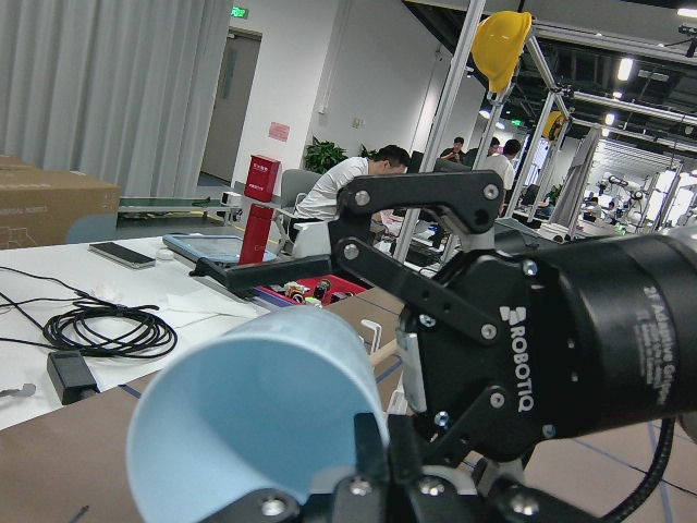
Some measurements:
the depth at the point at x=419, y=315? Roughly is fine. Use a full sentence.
Measured from the camera, the point at x=419, y=315 is 19 cm away.
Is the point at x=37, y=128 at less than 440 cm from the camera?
yes
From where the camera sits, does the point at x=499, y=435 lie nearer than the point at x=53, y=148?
yes
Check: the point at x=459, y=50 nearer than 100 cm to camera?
no
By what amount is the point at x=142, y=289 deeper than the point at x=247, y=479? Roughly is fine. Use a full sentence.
From the viewpoint, the point at x=142, y=289 is farther than the point at x=247, y=479 by approximately 99 cm.
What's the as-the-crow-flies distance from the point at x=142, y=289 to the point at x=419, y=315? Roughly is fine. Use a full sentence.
From the point at x=142, y=289 to the point at x=419, y=315 it is 111 cm.
